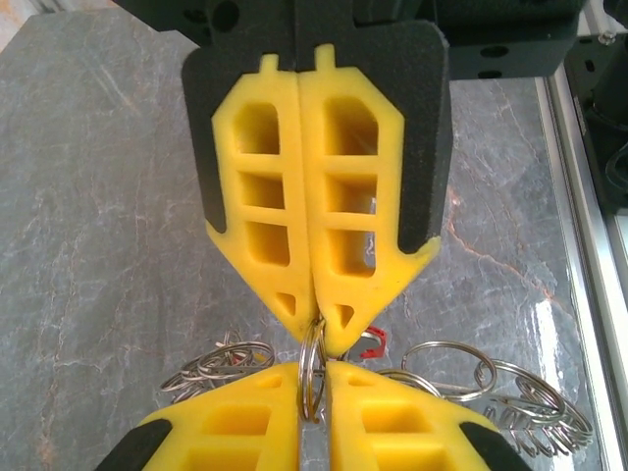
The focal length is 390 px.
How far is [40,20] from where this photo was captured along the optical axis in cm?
59.4

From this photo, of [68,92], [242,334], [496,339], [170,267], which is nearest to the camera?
[496,339]

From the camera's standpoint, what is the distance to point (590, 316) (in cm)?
25.8

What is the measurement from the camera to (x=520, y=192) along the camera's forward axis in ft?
1.015

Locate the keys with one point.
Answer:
[371, 341]

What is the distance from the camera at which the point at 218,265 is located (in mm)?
324

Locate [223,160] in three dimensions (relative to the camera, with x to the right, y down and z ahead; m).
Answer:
(-0.018, -0.016, 0.083)

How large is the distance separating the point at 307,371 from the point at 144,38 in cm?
56.9

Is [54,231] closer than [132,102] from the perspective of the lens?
Yes

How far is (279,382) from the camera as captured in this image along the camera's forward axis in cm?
8.0

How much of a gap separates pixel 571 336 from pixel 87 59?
0.621m

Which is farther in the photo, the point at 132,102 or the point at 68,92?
the point at 68,92

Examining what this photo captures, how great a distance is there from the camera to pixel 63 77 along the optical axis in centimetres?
50.6

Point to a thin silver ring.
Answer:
(312, 378)

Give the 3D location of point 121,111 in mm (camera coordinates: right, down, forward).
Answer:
(-220, -146, 448)

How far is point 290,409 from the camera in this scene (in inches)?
2.72

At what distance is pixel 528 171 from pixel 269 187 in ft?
0.984

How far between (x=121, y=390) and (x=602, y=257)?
0.367 meters

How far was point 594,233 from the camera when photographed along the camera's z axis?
28.5 centimetres

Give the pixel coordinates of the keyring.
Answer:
(538, 424)
